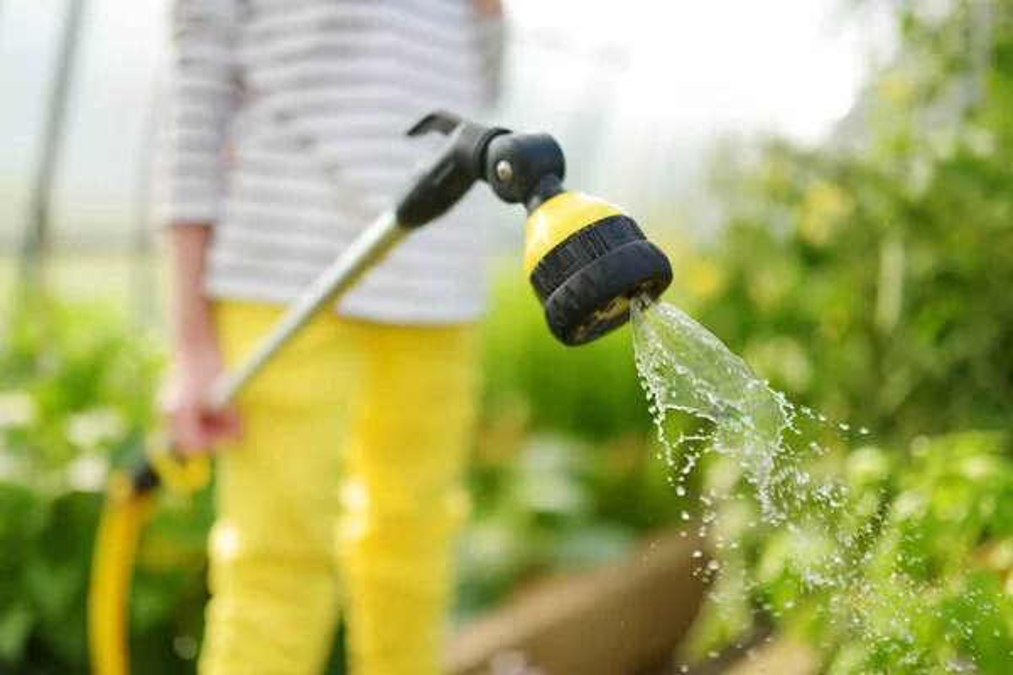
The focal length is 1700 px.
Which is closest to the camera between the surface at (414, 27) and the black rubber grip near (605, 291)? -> The black rubber grip near (605, 291)
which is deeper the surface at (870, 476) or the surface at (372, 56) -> The surface at (372, 56)
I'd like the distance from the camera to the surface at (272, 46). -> 1.28 meters
